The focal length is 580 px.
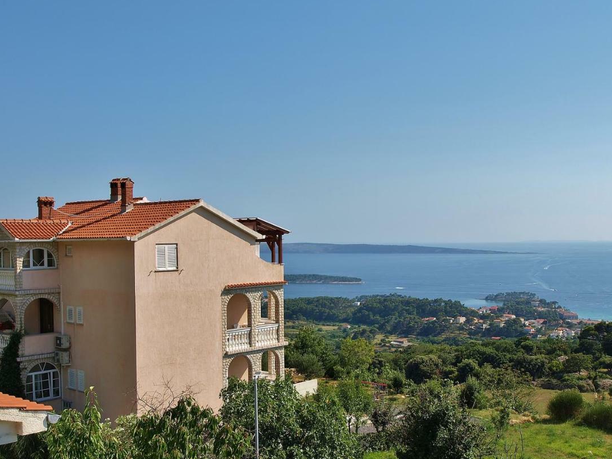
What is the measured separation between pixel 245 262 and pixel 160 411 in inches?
263

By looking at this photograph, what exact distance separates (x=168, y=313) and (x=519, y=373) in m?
24.5

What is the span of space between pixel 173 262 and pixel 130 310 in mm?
2312

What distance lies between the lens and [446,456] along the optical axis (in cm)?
1482

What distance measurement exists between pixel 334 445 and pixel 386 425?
26.7 feet

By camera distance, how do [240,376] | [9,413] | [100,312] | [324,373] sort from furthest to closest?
1. [324,373]
2. [240,376]
3. [100,312]
4. [9,413]

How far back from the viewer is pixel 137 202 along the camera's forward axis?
2483cm

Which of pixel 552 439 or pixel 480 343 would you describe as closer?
pixel 552 439

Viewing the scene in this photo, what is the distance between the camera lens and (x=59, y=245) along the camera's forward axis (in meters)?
23.0

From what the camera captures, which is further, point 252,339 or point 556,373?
point 556,373

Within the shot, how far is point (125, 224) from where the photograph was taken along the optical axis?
21.9 metres

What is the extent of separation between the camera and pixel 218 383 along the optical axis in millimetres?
22411

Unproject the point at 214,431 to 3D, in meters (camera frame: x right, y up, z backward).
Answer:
(-1.36, -2.99, -8.66)

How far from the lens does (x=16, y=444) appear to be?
14523mm

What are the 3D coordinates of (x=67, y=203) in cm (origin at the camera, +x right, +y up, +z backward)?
(-1178, 126, -2884)

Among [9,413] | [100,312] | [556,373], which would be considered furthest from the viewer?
[556,373]

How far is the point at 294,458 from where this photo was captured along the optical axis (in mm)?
12871

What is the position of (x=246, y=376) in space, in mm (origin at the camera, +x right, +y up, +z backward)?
(-2585, -6374, -25334)

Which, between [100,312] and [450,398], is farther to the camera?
[100,312]

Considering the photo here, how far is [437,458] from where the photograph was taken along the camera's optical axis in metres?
14.9

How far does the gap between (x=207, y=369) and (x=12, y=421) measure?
16368 mm

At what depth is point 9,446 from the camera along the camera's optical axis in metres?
15.0

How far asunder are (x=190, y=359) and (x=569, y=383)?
26.8 meters
